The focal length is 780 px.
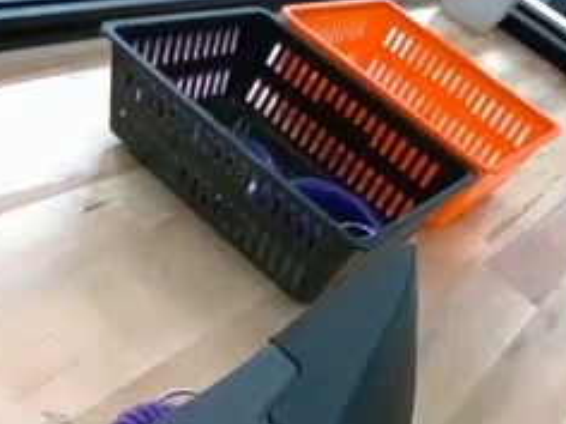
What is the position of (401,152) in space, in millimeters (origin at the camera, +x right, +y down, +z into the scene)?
(61, -31, 396)

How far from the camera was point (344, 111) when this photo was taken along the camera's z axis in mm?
411

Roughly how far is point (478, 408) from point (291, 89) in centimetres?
19.7

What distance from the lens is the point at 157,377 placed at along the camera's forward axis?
0.292m

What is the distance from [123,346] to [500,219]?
25.1 cm

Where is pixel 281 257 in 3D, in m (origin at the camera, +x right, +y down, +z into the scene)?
(0.001, 0.019, 0.334)

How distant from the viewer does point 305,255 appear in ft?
1.060

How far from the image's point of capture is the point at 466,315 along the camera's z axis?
0.379 meters

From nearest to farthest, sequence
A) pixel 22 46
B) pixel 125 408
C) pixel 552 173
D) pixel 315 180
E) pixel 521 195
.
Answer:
pixel 125 408, pixel 315 180, pixel 22 46, pixel 521 195, pixel 552 173

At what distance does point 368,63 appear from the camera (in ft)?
1.697

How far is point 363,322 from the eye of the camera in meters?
0.081

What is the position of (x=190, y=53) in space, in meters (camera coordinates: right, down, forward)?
(-0.045, -0.080, 0.404)

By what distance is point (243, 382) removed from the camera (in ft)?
0.228

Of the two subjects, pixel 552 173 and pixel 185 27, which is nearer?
pixel 185 27

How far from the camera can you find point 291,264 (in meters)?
0.331

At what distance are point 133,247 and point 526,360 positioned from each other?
187mm

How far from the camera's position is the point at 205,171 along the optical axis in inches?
13.52

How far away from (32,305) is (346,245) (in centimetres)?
11.2

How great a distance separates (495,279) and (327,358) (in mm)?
357

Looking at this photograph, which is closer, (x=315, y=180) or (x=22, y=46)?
(x=315, y=180)

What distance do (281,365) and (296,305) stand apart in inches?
10.65

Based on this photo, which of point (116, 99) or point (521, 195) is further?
point (521, 195)

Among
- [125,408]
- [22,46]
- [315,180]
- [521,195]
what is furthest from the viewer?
[521,195]
